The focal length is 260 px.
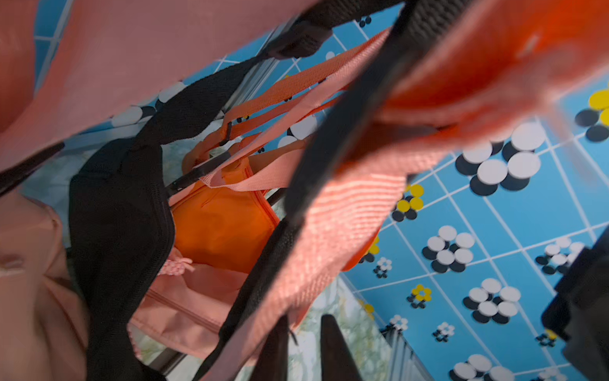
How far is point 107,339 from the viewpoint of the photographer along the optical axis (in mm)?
233

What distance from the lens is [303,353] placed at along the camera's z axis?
51.4cm

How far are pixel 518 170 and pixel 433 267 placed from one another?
0.27 meters

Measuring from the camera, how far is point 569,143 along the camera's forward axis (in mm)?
447

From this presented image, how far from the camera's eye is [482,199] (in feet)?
1.76

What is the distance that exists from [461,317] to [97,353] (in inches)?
28.36

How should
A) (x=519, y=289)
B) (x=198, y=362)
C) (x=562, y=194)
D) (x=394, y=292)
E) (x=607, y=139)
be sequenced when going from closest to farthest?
(x=198, y=362) < (x=607, y=139) < (x=562, y=194) < (x=519, y=289) < (x=394, y=292)

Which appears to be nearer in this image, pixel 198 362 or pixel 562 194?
pixel 198 362

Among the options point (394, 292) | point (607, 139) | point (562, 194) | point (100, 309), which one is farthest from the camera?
point (394, 292)

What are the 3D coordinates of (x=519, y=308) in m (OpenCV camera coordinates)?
(0.468, 0.240, 0.584)

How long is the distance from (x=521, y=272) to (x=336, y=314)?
15.61 inches

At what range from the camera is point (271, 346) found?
7.7cm

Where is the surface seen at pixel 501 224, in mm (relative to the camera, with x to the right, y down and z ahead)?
(400, 65, 539)

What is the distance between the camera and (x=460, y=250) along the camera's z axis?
0.59m

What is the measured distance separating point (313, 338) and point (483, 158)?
1.560 feet

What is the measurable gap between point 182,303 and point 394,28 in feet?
1.05

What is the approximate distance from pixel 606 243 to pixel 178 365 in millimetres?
444

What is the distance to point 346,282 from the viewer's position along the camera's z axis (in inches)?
30.10

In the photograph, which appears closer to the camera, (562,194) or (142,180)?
(142,180)

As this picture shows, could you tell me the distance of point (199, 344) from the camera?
0.28 m

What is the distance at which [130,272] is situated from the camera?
230 mm

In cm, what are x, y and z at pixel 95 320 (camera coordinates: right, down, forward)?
(-19.3, 11.2, 24.0)

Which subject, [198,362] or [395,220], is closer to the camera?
[198,362]
